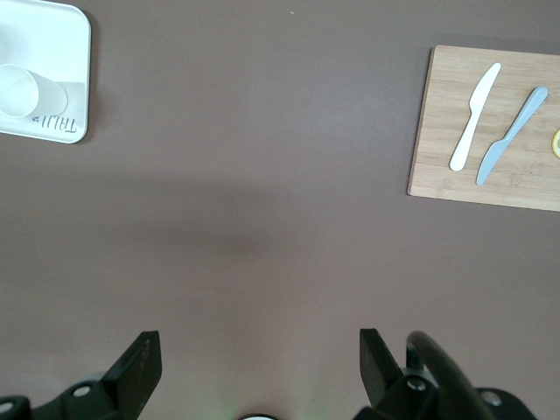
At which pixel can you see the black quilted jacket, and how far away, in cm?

not in this picture

Give the depth of the point at (397, 303) relative to the camera.

62.2 cm

i need the depth for the cup near (20, 92)

53.8 cm

